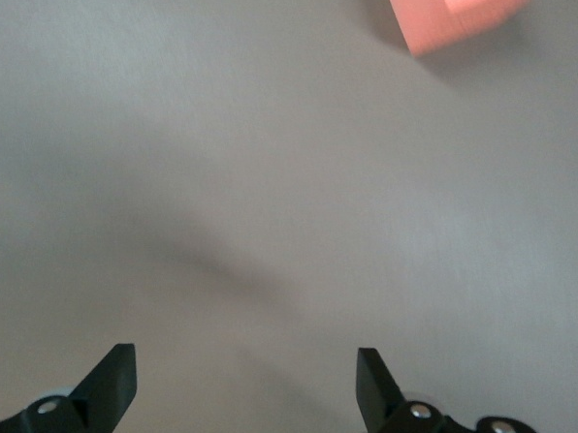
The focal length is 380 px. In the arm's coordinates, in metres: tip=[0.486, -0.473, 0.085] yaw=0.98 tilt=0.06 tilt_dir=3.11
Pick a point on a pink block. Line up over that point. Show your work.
Pink block: pixel (436, 16)
Spot straight below the gripper: (260, 311)
Offset right in the picture ≈ 0.100 m
Offset up in the picture ≈ 0.169 m
Picture right, in the arm's axes = (cos(yaw), sin(yaw)) = (cos(0.98), sin(0.98)) = (0.557, 0.830)
Picture up, in the arm's axes = (-sin(yaw), cos(yaw)) = (-0.830, 0.557)
Move = offset right · picture right + offset up · picture up = 0.100 · (0.557, 0.830) + 0.169 · (-0.830, 0.557) = (-0.085, 0.177) m
New position = tip + move = (0.486, -0.473) + (-0.085, 0.177) = (0.401, -0.296) m
Distance to move = √((-0.085)² + 0.177²) = 0.196 m
Already lined up (within 0.02 m)? 0.196 ≥ 0.02, so no
